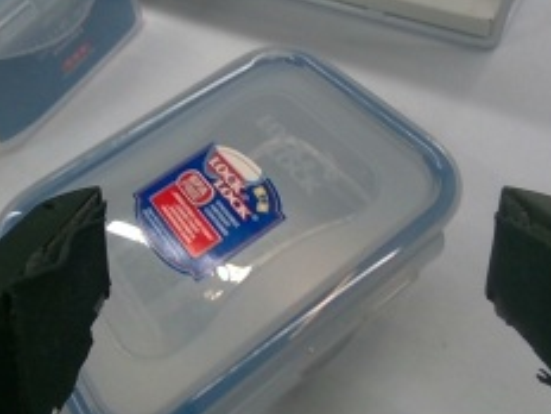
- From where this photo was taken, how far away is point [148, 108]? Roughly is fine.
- 249 mm.
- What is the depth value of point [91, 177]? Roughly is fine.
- 162 mm.
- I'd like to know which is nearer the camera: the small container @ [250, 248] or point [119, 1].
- The small container @ [250, 248].
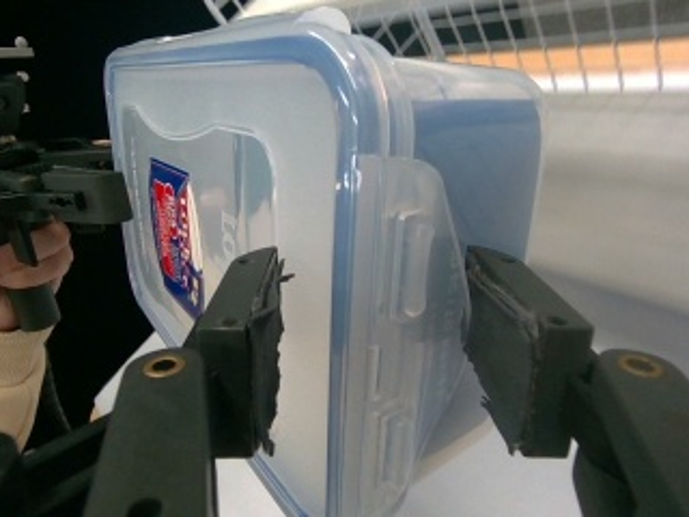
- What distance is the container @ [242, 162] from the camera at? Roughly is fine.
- 139 mm.
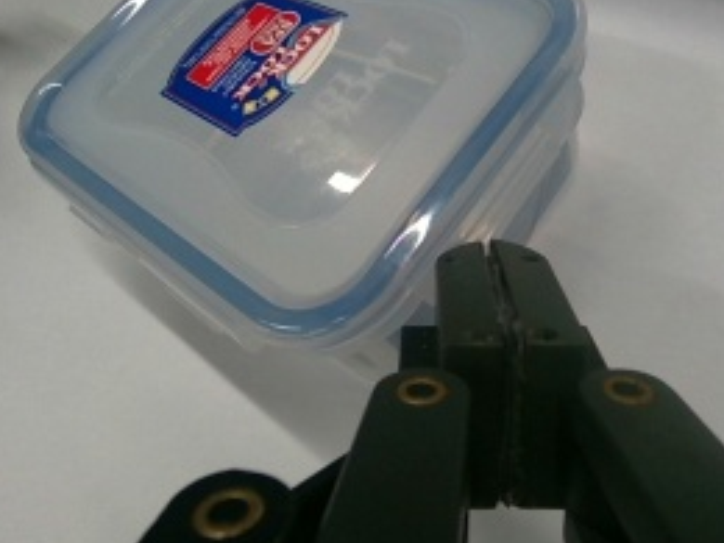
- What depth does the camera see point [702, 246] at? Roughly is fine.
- 133 mm.
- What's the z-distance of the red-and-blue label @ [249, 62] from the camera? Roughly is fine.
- 139 mm.
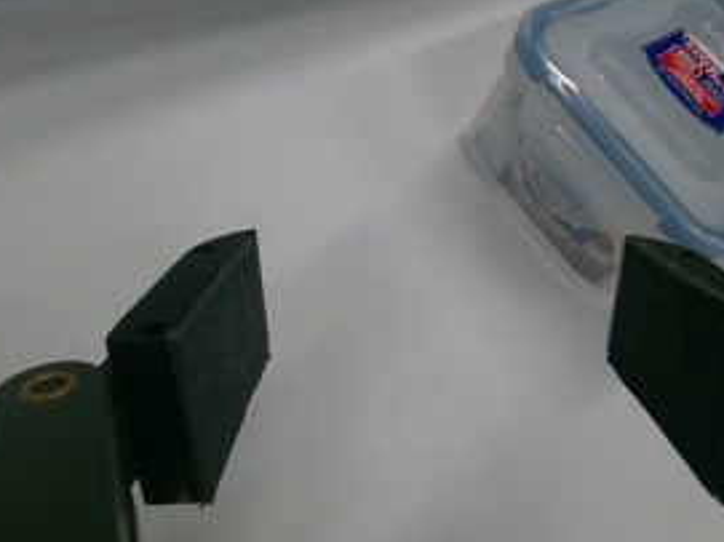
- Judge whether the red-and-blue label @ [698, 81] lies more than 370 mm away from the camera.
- No.
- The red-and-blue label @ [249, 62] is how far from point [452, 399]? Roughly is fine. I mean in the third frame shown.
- 100 mm.
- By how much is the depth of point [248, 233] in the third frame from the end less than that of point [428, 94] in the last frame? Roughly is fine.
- 70 mm.
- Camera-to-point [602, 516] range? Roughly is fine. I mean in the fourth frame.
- 157 mm.
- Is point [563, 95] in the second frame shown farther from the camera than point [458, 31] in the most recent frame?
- Yes.
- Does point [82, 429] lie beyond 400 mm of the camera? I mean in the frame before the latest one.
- No.
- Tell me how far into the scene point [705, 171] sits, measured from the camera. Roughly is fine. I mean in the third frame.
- 141 mm.
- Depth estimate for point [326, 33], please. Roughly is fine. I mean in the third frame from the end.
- 85 mm.
